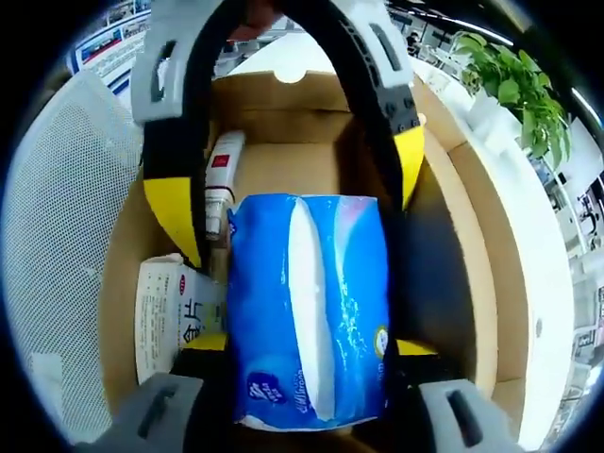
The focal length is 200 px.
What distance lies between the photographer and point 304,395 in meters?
0.062

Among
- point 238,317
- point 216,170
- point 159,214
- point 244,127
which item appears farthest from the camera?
point 244,127

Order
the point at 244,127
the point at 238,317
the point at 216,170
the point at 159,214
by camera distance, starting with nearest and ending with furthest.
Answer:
1. the point at 159,214
2. the point at 238,317
3. the point at 216,170
4. the point at 244,127

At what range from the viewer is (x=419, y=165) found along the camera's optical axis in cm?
8.8

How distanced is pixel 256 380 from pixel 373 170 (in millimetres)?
161

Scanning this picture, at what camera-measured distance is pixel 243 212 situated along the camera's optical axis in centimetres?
10.3

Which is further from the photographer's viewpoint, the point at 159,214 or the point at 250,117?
the point at 250,117

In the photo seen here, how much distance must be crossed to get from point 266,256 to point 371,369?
69mm

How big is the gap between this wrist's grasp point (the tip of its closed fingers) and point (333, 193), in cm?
11.1

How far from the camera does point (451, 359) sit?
0.065 meters

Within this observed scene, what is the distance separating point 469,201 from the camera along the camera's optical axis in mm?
167

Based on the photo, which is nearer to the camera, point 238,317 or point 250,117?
point 238,317

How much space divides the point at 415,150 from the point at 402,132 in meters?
0.014

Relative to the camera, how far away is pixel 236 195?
165 millimetres

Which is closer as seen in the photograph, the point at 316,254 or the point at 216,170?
the point at 316,254

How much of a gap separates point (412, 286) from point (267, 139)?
0.194m

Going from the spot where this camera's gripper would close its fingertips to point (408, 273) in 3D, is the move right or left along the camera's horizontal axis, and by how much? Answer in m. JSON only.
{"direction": "right", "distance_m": 0.046}

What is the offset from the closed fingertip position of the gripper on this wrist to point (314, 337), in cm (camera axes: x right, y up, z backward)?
(-1.0, 1.8, 5.4)

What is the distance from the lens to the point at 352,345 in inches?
2.91

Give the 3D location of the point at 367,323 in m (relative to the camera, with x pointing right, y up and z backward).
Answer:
(0.025, -0.035, -0.080)

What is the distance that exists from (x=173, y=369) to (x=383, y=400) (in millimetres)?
92

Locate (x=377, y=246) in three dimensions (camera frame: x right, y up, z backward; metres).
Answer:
(0.035, -0.002, -0.101)

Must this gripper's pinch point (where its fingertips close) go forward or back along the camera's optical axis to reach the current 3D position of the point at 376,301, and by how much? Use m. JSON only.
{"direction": "back", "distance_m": 0.041}

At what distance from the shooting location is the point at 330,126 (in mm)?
180

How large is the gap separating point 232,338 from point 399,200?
113 millimetres

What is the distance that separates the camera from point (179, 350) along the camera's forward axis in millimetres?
71

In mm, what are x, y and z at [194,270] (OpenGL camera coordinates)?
(-64, -15, -96)
